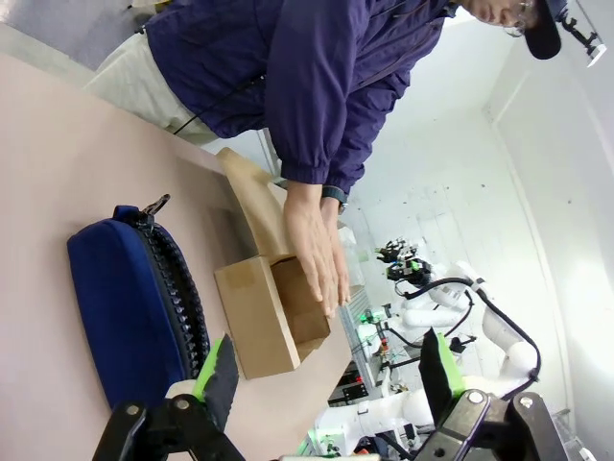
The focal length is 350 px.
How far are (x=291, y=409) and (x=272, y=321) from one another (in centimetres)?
23.7

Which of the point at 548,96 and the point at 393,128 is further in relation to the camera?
the point at 393,128

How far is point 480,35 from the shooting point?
195.1 cm

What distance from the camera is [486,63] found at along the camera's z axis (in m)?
2.353

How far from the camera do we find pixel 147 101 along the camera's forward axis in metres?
0.594

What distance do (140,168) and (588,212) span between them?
9.382 feet

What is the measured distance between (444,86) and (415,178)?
1.074 m

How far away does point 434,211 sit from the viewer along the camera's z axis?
342.2cm

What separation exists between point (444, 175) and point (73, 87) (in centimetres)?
353.8

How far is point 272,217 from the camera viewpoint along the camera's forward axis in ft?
2.133

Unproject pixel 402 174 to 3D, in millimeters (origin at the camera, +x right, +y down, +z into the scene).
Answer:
(995, -641, 3509)

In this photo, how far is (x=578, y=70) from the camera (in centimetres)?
154.9

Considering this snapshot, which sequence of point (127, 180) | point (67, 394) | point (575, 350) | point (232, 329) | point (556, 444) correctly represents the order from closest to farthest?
point (556, 444) < point (67, 394) < point (127, 180) < point (232, 329) < point (575, 350)

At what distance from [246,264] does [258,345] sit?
0.126 m

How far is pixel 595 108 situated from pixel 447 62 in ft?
3.808

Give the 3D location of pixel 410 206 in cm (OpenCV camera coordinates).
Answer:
(106.5, -30.8, 348.9)

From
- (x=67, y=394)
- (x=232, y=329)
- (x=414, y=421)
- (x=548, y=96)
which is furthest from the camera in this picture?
(x=548, y=96)

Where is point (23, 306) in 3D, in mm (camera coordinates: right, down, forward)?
(-242, 61, 222)

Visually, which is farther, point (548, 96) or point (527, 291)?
point (527, 291)

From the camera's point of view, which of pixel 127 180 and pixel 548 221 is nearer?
pixel 127 180

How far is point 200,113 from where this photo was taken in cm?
63.8

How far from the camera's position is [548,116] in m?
2.154

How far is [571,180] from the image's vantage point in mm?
2149
